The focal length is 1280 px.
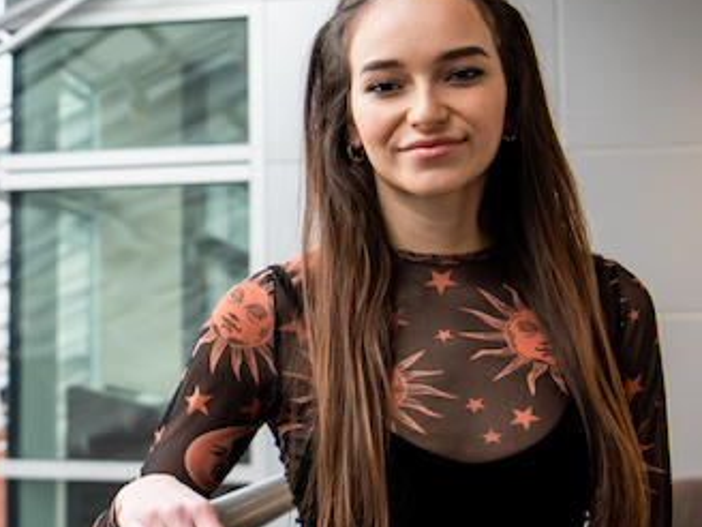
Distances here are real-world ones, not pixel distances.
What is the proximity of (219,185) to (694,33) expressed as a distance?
2.37 meters

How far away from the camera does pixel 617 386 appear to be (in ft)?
4.04

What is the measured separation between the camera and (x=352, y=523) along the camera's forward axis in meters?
1.15

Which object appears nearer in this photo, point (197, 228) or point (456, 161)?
point (456, 161)

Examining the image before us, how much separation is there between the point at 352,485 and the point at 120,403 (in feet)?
17.5

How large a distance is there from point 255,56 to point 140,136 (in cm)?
71

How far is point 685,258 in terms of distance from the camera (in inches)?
248

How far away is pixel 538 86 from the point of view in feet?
4.41

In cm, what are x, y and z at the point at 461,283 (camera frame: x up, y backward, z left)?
(-2, -128, -11)

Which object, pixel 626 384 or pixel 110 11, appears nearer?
pixel 626 384

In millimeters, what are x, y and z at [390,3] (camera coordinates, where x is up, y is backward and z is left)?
(248, -1234, -37)

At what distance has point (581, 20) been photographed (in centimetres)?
639

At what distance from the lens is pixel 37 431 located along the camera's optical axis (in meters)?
6.39

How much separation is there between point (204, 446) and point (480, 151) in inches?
14.7

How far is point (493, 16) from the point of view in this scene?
4.19 ft

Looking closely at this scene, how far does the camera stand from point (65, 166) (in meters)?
6.41

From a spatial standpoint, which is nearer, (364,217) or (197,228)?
(364,217)

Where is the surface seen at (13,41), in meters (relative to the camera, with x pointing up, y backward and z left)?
(1.14, -6.38, 1.72)

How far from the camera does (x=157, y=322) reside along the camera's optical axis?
20.7ft

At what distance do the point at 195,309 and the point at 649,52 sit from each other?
2.50 m

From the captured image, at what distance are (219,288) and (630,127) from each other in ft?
6.91
